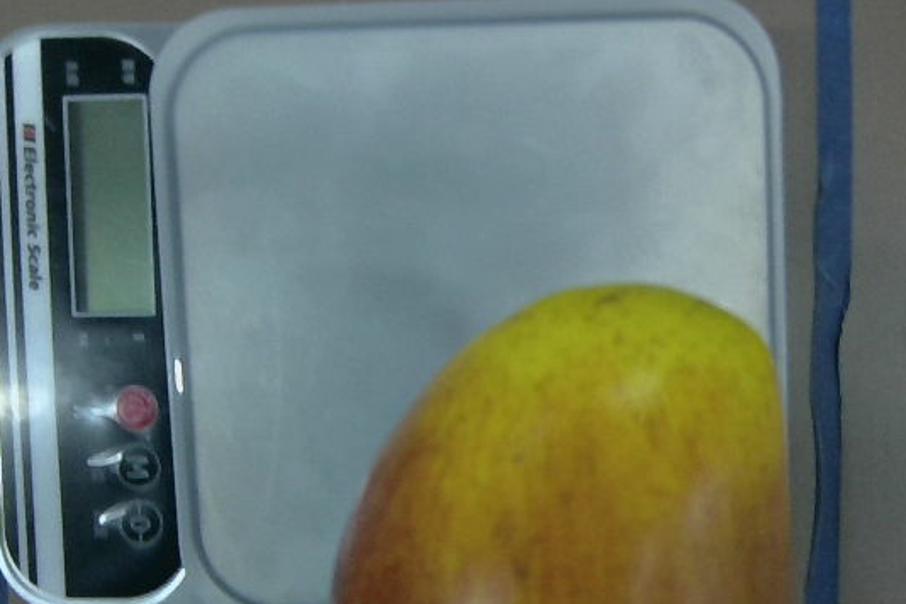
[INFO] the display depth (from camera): 19.4 cm
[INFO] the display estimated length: 5.5 cm
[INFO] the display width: 2.0 cm
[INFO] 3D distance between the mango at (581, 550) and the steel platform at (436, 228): 9.9 cm
